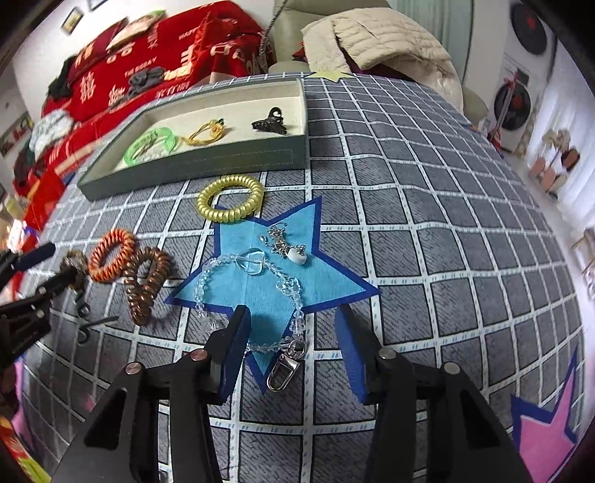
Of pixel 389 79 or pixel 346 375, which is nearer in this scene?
pixel 346 375

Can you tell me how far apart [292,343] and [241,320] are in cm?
3.5

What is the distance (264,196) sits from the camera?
0.18 metres

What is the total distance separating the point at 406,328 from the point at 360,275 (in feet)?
0.15

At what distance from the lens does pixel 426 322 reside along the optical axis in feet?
0.39

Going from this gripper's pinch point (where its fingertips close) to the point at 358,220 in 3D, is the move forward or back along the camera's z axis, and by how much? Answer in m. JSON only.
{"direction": "forward", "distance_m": 0.034}

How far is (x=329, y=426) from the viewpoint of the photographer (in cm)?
9.4

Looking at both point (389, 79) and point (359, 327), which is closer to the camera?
point (359, 327)

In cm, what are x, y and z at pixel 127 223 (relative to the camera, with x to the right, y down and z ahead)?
(-16.3, -3.1, 18.4)

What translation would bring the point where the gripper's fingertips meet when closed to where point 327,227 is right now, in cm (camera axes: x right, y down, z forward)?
(2.5, -5.6, 3.3)

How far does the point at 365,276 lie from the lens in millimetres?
138

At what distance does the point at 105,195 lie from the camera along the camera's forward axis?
20.8 cm

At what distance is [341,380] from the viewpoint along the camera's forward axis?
108 millimetres

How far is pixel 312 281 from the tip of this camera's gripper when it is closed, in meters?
0.03

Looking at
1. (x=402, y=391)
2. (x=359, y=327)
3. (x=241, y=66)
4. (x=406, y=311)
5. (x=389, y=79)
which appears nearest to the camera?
(x=402, y=391)

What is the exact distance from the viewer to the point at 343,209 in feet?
0.56

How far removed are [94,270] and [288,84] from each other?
357 mm

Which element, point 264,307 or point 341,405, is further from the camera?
point 264,307

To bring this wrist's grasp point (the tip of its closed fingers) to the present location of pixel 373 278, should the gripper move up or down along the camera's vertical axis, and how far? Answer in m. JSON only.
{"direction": "up", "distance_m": 0.021}

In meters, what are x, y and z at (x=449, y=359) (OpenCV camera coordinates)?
(0.096, 0.064, 0.104)

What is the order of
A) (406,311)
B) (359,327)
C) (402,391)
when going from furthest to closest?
1. (406,311)
2. (359,327)
3. (402,391)

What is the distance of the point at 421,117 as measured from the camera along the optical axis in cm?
26.7

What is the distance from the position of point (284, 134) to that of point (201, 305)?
19.7cm

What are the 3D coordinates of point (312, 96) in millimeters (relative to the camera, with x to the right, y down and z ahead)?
(35, -254, 306)

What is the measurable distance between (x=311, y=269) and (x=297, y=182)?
84 mm

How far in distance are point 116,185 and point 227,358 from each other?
0.803 ft

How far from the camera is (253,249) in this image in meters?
0.15
